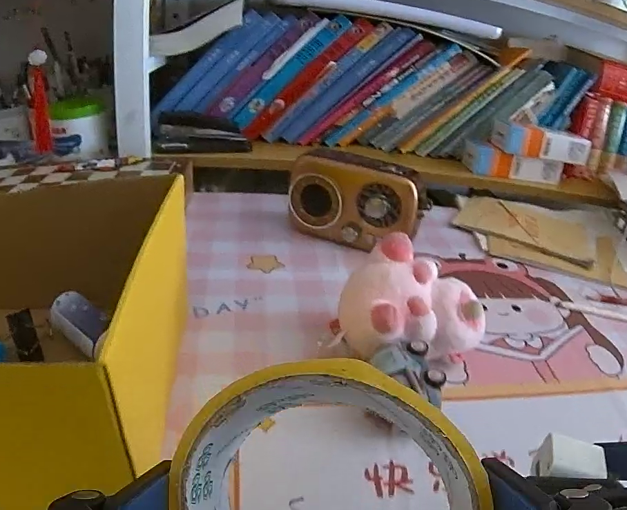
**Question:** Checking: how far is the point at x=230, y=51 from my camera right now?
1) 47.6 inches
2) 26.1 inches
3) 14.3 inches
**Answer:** 2

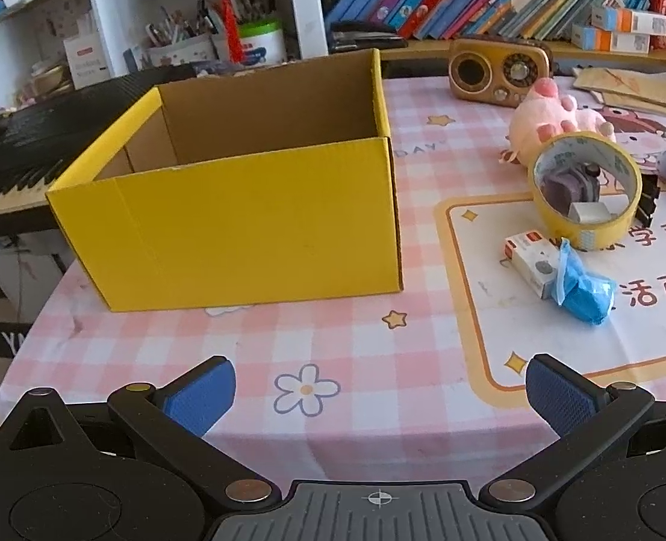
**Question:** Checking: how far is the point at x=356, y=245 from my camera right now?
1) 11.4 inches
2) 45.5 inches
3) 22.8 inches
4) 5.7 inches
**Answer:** 1

